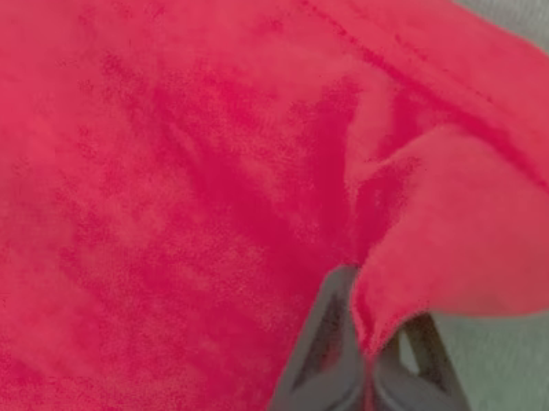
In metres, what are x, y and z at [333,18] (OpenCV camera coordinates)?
(0.012, -0.038, 0.137)

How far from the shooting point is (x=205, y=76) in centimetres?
14.0

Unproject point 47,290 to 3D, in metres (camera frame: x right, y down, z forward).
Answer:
(-0.041, 0.016, 0.134)

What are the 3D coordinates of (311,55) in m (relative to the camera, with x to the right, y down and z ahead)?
(0.007, -0.029, 0.134)

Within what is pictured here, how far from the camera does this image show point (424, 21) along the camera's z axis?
0.132 m

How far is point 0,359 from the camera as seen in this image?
0.129 m

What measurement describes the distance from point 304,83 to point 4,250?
65 millimetres

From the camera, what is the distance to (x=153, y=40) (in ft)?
0.474

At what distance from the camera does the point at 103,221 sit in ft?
0.449

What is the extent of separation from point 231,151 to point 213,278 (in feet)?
0.081

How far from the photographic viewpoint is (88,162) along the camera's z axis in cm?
14.1

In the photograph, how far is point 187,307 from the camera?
0.128 meters

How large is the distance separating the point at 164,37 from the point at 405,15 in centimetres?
5.0

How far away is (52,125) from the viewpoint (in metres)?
0.143

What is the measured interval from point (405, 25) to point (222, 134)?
4.2 cm

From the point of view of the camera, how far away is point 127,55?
14.5 centimetres
